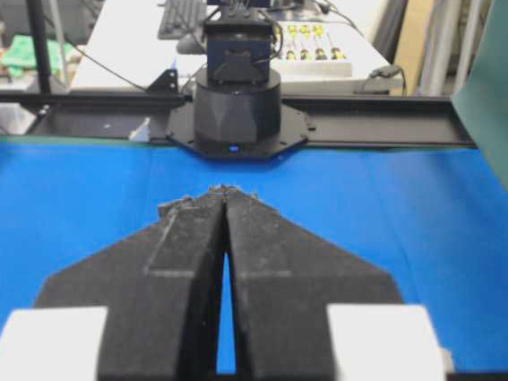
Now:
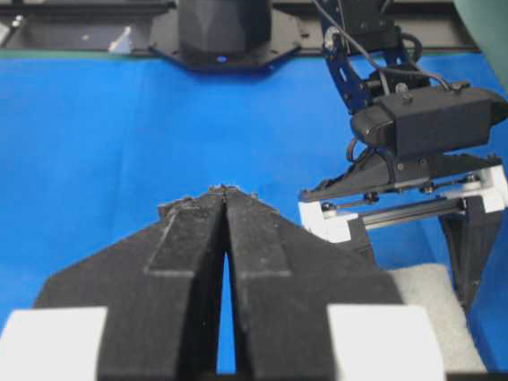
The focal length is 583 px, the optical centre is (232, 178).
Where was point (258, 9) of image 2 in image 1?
[268, 104]
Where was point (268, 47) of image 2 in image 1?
[277, 138]
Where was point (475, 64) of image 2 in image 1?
[471, 159]
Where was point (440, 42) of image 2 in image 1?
[437, 138]
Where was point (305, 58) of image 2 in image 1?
[311, 150]
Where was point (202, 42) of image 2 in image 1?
[216, 133]
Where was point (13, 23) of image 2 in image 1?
[41, 112]
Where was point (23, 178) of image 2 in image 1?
[44, 254]
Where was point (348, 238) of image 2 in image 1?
hidden
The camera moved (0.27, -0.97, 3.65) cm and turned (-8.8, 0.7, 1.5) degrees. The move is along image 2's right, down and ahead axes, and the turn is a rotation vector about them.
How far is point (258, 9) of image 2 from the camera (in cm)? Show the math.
In image 1: (268, 104)
Lens distortion: small
Corrected for the turn = (268, 104) rotated by (8.8, -0.7, -1.5) degrees = (259, 10)
Disparity in x = 259 - 258 = 1 px, too small to triangulate
Estimated depth ≈ 72.4 cm
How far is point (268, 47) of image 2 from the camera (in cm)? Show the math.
In image 1: (277, 138)
Lens distortion: small
Corrected for the turn = (277, 138) rotated by (8.8, -0.7, -1.5) degrees = (268, 45)
Disparity in y = 45 - 47 = -2 px, too small to triangulate
Estimated depth ≈ 75.5 cm
